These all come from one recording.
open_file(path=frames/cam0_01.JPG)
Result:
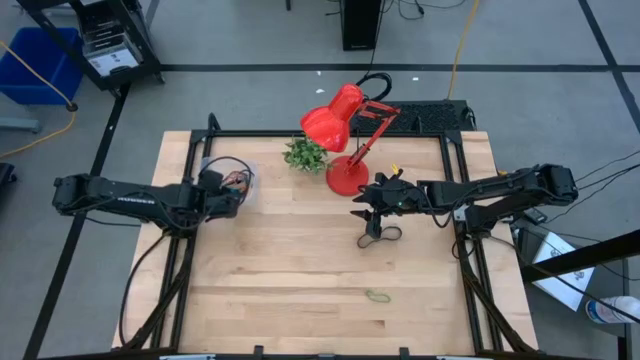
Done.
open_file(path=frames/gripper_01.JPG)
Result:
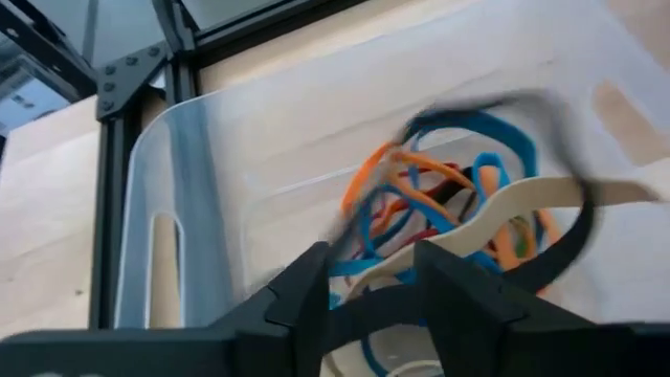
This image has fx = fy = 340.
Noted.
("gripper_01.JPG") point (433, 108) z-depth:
228 millimetres
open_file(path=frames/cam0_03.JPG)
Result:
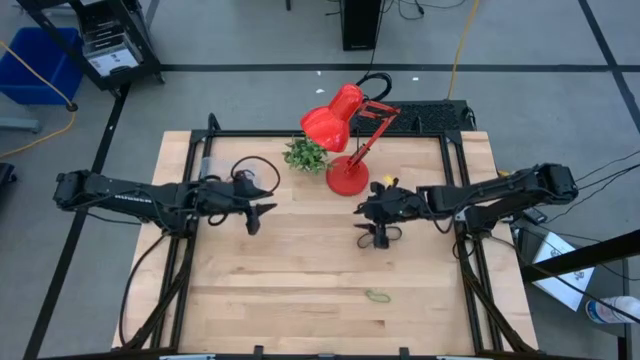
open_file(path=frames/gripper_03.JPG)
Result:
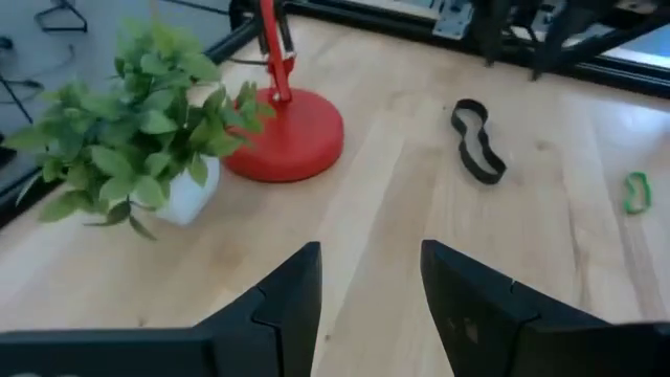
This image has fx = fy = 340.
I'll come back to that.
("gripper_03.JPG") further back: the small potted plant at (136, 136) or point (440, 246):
the small potted plant at (136, 136)
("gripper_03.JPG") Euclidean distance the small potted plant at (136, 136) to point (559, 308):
240 millimetres
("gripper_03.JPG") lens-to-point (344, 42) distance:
583 millimetres
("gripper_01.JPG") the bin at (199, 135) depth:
250 millimetres
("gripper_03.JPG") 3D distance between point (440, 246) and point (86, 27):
3070 millimetres
